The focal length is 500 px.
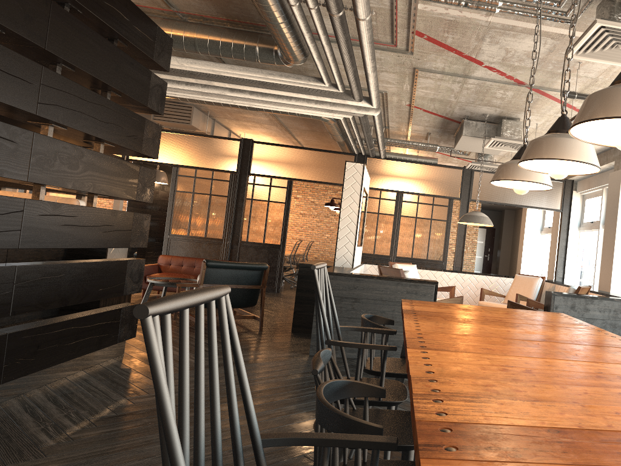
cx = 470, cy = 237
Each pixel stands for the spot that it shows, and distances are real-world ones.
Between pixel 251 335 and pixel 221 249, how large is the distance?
4.91m

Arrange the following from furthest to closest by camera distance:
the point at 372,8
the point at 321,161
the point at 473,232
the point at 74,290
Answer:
the point at 473,232 > the point at 321,161 > the point at 372,8 > the point at 74,290

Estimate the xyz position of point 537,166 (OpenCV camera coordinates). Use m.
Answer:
(0.31, -0.33, 2.36)

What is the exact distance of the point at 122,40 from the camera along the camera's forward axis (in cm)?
374

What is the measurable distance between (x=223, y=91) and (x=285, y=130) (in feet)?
12.1

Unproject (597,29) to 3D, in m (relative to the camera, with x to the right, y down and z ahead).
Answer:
(0.85, -1.40, 3.39)

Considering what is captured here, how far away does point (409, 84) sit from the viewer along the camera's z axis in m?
6.07

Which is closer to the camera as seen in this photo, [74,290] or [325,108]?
[74,290]

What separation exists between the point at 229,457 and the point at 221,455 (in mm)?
1865

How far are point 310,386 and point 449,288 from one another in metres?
3.85

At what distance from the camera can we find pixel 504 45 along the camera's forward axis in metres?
4.68

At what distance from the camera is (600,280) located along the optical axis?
8.10 meters

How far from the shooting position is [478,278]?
8.64 meters

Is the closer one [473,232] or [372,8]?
[372,8]

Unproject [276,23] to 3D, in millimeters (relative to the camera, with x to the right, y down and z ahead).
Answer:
(-1499, -1650, 3891)

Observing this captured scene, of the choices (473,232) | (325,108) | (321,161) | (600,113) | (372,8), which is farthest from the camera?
(473,232)

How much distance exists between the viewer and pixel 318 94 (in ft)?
18.2

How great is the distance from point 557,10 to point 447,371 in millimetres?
2956

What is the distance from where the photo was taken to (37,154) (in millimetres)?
2944

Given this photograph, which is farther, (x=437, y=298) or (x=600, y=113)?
(x=437, y=298)

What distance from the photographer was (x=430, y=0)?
354 cm

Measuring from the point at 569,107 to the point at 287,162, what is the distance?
5211 millimetres

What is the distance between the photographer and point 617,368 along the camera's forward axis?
1812mm
